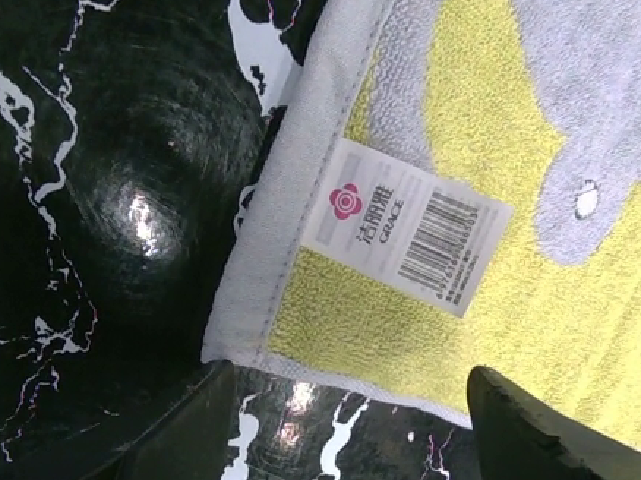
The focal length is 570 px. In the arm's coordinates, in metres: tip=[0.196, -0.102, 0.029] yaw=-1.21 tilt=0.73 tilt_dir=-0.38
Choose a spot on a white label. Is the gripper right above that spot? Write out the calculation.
White label: pixel (416, 230)
Where the gripper would land: (314, 350)
Error right in the image ≈ 0.019 m
Error up in the image ≈ 0.038 m
Image right, in the arm's axes = (cos(yaw), sin(yaw)) = (cos(-1.21), sin(-1.21)) = (0.353, -0.936)
Image up, in the arm's axes = (-sin(yaw), cos(yaw)) = (0.936, 0.353)
Move = error right × image right + error up × image up = 0.019 × (0.353, -0.936) + 0.038 × (0.936, 0.353) = (0.042, -0.004) m
New position = tip + move = (0.196, -0.102) + (0.042, -0.004) = (0.238, -0.106) m
Length of the move = √(0.042² + (-0.004)²) = 0.042 m
Lined up (within 0.02 m)? 0.042 ≥ 0.02, so no
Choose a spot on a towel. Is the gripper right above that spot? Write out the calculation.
Towel: pixel (624, 94)
Where the gripper would land: (314, 350)
Error right in the image ≈ 0.120 m
Error up in the image ≈ 0.072 m
Image right, in the arm's axes = (cos(yaw), sin(yaw)) = (cos(-1.21), sin(-1.21)) = (0.353, -0.936)
Image up, in the arm's axes = (-sin(yaw), cos(yaw)) = (0.936, 0.353)
Move = error right × image right + error up × image up = 0.120 × (0.353, -0.936) + 0.072 × (0.936, 0.353) = (0.110, -0.087) m
New position = tip + move = (0.196, -0.102) + (0.110, -0.087) = (0.306, -0.189) m
Length of the move = √(0.110² + (-0.087)²) = 0.140 m
Lined up (within 0.02 m)? 0.140 ≥ 0.02, so no
